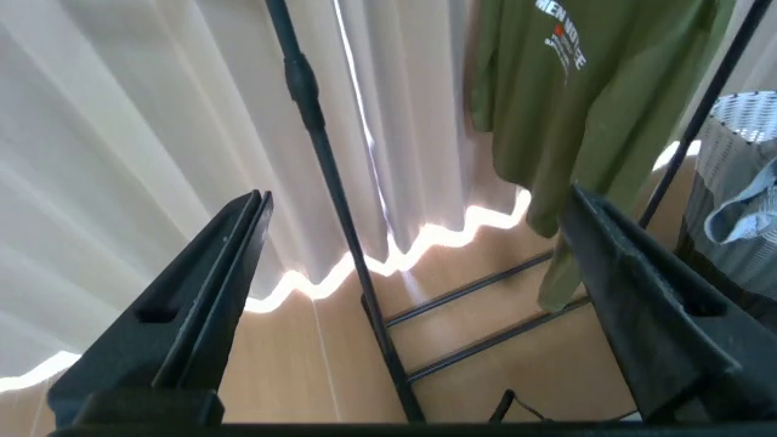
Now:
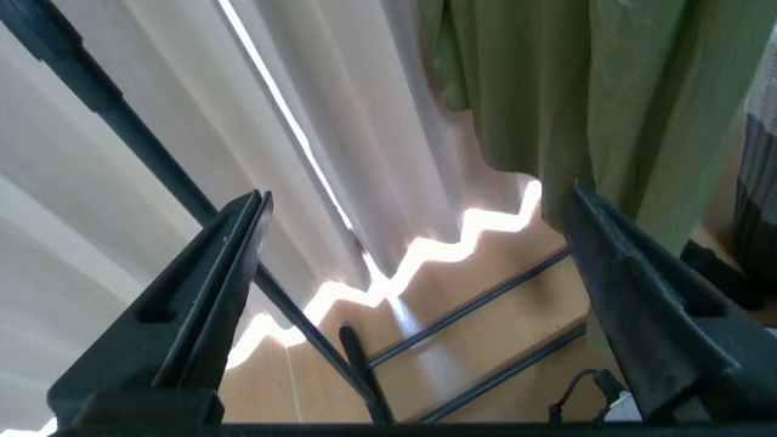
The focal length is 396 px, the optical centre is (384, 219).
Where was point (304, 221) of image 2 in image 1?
[354, 201]
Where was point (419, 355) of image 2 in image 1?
[426, 320]
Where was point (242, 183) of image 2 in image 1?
[317, 167]
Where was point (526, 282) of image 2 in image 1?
[516, 273]
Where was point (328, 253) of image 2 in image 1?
[365, 228]
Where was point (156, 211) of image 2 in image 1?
[251, 182]
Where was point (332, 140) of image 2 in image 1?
[390, 143]
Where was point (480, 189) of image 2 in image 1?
[483, 193]
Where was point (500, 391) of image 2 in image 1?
[486, 349]
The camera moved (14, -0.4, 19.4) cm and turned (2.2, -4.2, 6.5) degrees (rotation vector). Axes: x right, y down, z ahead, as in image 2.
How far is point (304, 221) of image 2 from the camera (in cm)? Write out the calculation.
Same point in image 1: (354, 201)
Lens distortion: small
Corrected for the turn = (354, 201) rotated by (-2.2, 4.2, -6.5) degrees = (382, 218)
Parallax in x = 382 - 304 = 78 px
Pixels from centre = 382 - 384 = -2 px
Depth = (focal length * move right - pixels from centre * move ahead) / parallax = (396 * 14 - (-2) * 19.4) / 78 = (5544 - (-38.8)) / 78 = 5582.8 / 78 = 71.6 cm
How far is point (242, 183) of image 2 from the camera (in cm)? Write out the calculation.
Same point in image 1: (317, 167)
Lens distortion: small
Corrected for the turn = (317, 167) rotated by (-2.2, 4.2, -6.5) degrees = (342, 189)
Parallax in x = 342 - 242 = 100 px
Pixels from centre = 342 - 384 = -42 px
Depth = (focal length * move right - pixels from centre * move ahead) / parallax = (396 * 14 - (-42) * 19.4) / 100 = (5544 - (-814.8)) / 100 = 6358.8 / 100 = 63.6 cm
